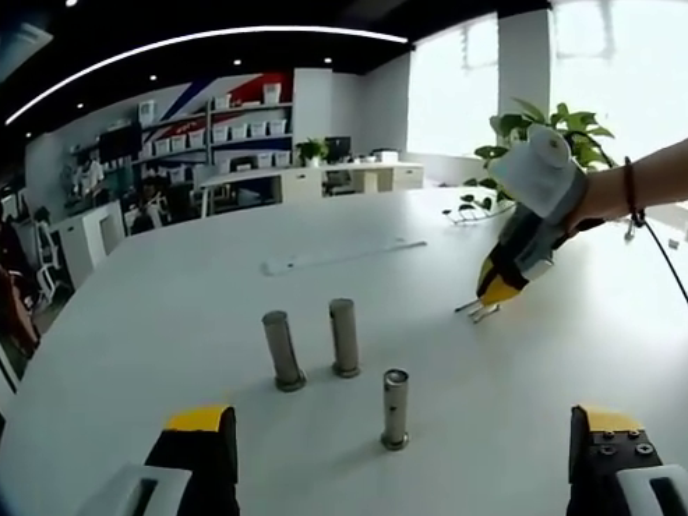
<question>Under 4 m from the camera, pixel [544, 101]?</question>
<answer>yes</answer>
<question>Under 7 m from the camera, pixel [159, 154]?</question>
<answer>yes</answer>
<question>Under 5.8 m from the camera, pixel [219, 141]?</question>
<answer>yes</answer>
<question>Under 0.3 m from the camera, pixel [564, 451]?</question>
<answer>yes</answer>
